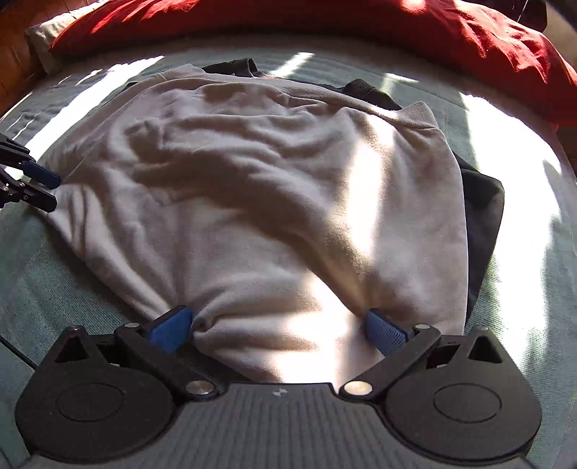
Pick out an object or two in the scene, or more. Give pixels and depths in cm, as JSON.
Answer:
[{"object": "black garment", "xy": [483, 216], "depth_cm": 17.0}]

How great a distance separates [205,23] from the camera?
0.430 m

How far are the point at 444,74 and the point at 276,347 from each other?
0.491 meters

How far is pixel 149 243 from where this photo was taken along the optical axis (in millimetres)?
168

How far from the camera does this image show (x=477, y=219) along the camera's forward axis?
0.169m

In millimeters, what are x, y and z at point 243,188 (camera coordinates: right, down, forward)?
(-23, -39, 172)

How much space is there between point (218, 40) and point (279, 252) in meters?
0.516

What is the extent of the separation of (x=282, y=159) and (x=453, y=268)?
135 millimetres

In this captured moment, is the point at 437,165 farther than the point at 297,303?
Yes

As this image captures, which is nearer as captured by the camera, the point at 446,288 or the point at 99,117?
the point at 446,288

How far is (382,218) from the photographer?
0.165 metres

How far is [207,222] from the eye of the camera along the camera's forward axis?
170mm

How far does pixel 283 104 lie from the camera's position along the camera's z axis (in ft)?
0.730

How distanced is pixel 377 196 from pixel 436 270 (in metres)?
0.064

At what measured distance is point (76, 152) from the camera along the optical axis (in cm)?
23.2

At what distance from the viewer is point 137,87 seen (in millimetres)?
271

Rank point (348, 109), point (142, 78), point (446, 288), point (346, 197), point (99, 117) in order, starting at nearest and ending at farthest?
point (446, 288), point (346, 197), point (348, 109), point (99, 117), point (142, 78)

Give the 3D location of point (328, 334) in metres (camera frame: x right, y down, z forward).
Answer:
(0.026, 0.046, 0.135)
